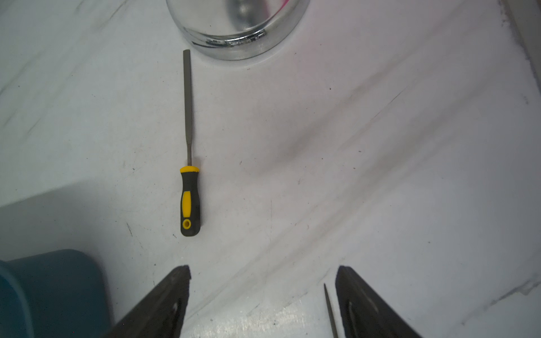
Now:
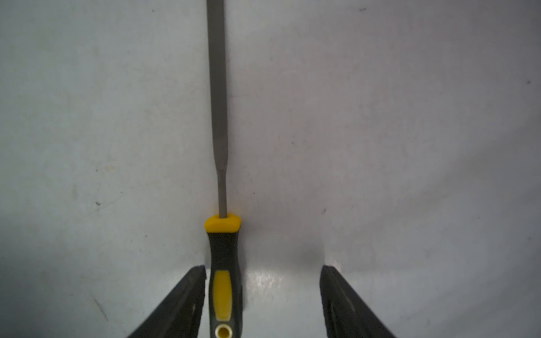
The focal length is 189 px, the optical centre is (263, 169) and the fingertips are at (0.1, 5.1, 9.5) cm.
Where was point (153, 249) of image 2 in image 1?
[157, 191]
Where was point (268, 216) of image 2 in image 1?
[213, 167]
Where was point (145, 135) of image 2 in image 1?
[157, 133]
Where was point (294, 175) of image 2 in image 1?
[224, 145]
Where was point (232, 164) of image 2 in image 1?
[195, 142]
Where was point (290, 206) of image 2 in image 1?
[223, 161]
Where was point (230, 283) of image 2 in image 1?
[190, 197]
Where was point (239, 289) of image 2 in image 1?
[197, 205]
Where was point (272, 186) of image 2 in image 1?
[214, 151]
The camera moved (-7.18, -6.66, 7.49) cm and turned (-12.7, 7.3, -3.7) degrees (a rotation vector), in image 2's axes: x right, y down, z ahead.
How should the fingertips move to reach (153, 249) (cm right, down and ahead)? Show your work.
In image 1: (157, 191)
Lens distortion: small
Without the rotation = (157, 191) rotated by (12.7, -7.3, 3.7) degrees = (122, 141)
Shift in y = 141 - 249 = -108 px
Pixels from centre = 141 - 169 = -28 px
Depth = (focal length * move down - pixels from centre * move ahead) / shift = (189 * (-6.66) - (-28) * 7.49) / (-108) = (-1258.74 - (-209.72)) / (-108) = -1049.02 / (-108) = 9.7 cm
Right of the camera ~ -5.7 cm
Down from the camera ~ 3.9 cm
Offset = (right, down, depth) - fingertips = (-5.7, 3.9, 9.7) - (0.1, 5.1, 9.5) = (-5.8, -1.2, 0.2) cm
Is that point where the fingertips would close? no
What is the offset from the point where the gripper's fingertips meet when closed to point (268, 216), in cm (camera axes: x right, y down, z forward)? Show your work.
In image 1: (213, 167)
Lens distortion: small
Without the rotation = (213, 167) rotated by (12.7, -7.3, 3.7) degrees = (186, 119)
Shift in y = 119 - 216 = -97 px
Pixels from centre = 119 - 169 = -50 px
Depth = (focal length * move down - pixels from centre * move ahead) / shift = (189 * (-6.66) - (-50) * 7.49) / (-97) = (-1258.74 - (-374.5)) / (-97) = -884.24 / (-97) = 9.1 cm
Right of the camera ~ 0.2 cm
Down from the camera ~ 2.1 cm
Offset = (right, down, depth) - fingertips = (0.2, 2.1, 9.1) - (0.1, 5.1, 9.5) = (0.1, -3.0, -0.4) cm
Is that point where the fingertips would close? no
